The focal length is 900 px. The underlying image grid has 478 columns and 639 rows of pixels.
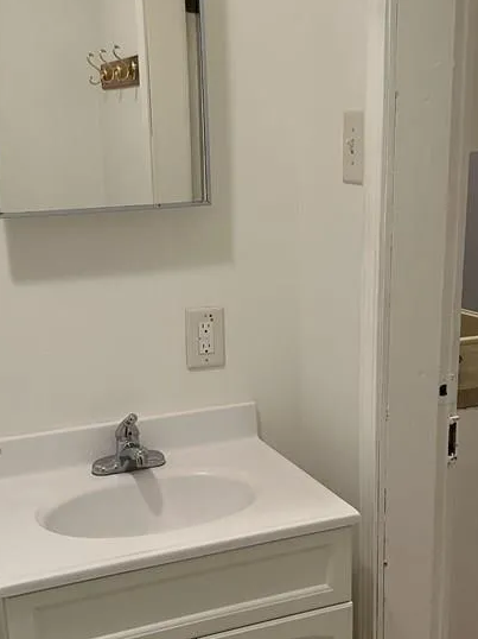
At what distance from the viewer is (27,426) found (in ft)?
5.97

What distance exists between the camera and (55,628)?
1.40 metres

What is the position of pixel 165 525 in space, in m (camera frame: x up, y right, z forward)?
(-0.41, -0.15, 1.77)

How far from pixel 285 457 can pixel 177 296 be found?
436 mm

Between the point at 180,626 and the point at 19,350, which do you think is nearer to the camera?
the point at 180,626

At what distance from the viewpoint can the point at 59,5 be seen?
168 centimetres

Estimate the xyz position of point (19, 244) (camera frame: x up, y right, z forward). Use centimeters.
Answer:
(14, -43, 176)

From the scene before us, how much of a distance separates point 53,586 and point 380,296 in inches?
30.2

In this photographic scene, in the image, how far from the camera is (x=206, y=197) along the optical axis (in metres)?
1.84

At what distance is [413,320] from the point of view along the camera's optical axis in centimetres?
169

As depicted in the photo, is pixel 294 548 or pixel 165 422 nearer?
pixel 294 548

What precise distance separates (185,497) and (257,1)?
100cm

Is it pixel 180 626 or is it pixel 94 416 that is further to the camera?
pixel 94 416

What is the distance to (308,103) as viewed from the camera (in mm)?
1883

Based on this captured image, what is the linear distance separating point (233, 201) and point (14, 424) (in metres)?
0.65

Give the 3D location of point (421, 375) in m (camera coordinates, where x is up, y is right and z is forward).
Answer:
(-0.11, 0.35, 1.71)

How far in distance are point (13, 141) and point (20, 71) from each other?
0.12 metres

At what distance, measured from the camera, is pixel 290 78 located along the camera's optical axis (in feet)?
6.25

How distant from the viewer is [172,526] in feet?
5.81

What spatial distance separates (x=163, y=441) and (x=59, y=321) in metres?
0.34

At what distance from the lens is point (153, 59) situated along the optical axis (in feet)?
5.78
